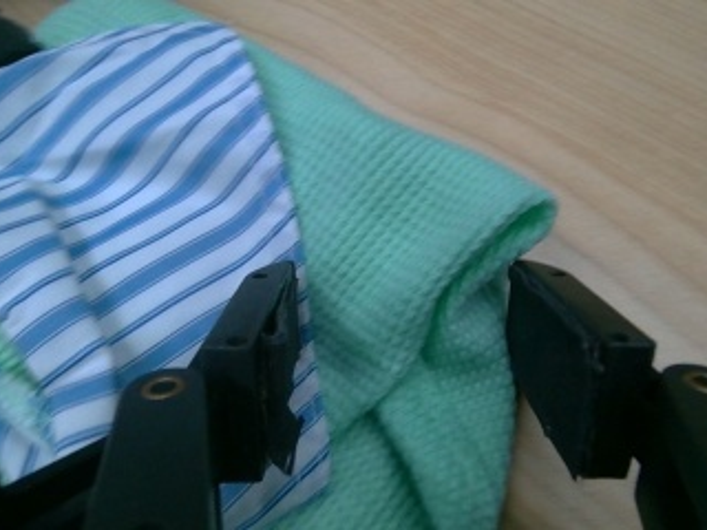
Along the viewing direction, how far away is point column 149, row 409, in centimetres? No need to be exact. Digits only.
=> 6
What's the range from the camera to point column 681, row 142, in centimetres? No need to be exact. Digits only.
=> 13
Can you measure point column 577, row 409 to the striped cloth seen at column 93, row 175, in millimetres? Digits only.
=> 109
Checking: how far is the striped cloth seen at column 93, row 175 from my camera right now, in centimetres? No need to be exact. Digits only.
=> 11
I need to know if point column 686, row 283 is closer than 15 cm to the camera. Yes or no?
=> yes
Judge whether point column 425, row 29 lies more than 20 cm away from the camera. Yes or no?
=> no
